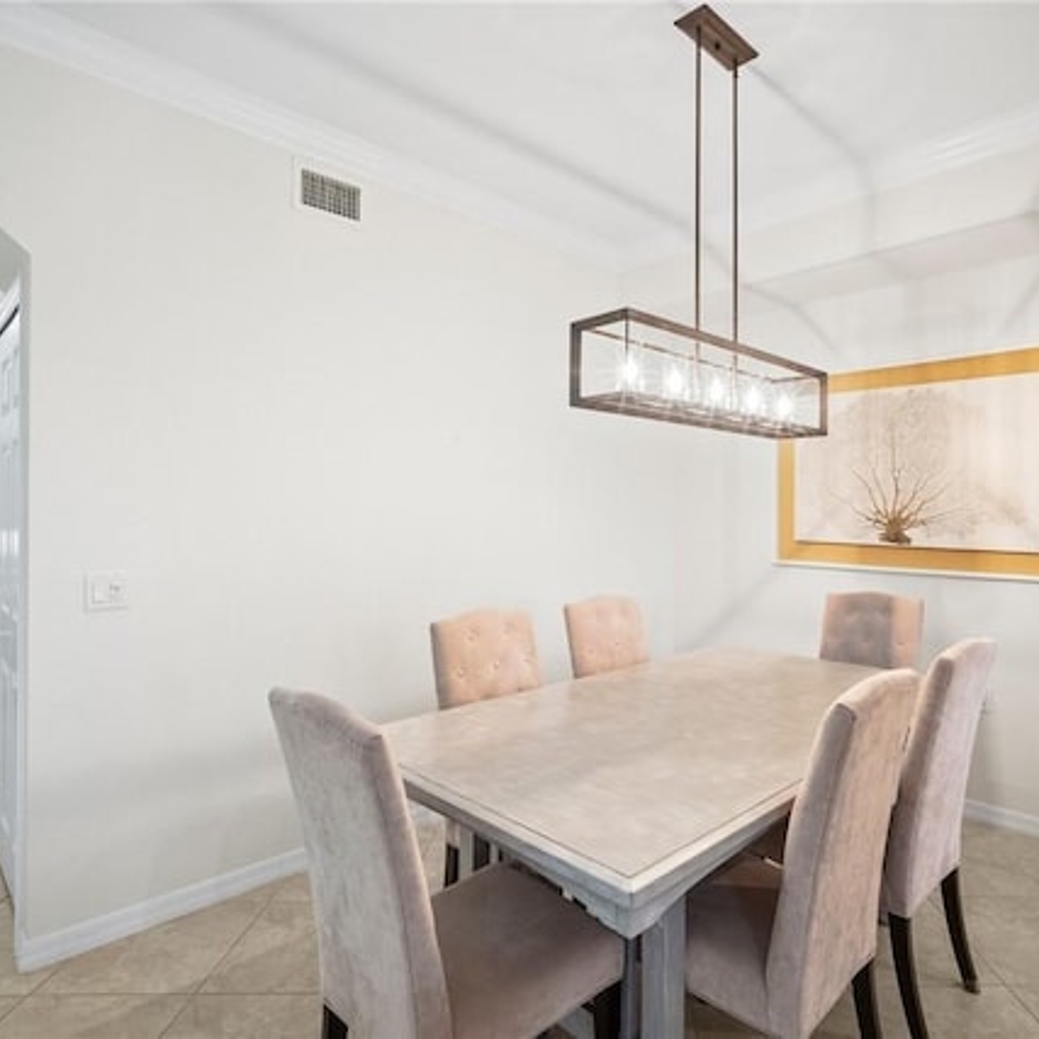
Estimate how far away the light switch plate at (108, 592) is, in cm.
218.9
